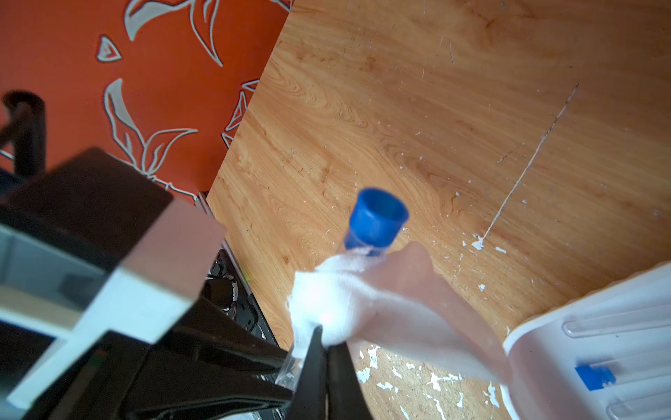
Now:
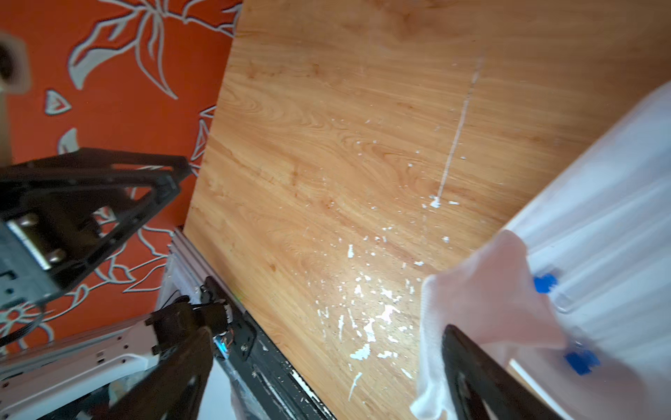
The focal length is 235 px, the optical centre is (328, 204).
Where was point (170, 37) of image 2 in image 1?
[225, 1]
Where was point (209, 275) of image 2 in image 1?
[222, 248]
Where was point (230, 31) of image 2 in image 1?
[287, 4]
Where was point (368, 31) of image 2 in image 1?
[440, 31]
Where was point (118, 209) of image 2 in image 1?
moved
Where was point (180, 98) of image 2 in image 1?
[225, 65]
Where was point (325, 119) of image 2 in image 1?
[370, 120]
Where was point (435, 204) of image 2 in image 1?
[478, 245]
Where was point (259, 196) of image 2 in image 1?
[285, 184]
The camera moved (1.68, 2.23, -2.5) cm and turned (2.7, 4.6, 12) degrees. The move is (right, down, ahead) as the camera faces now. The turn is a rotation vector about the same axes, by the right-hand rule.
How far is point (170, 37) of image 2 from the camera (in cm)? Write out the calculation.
In image 1: (225, 1)
Lens distortion: small, but non-square pixels can throw off triangulation
Estimated depth ≈ 52.5 cm
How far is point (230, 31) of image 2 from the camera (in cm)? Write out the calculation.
In image 1: (287, 4)
Lens distortion: small, but non-square pixels can throw off triangulation
Estimated depth ≈ 60.7 cm
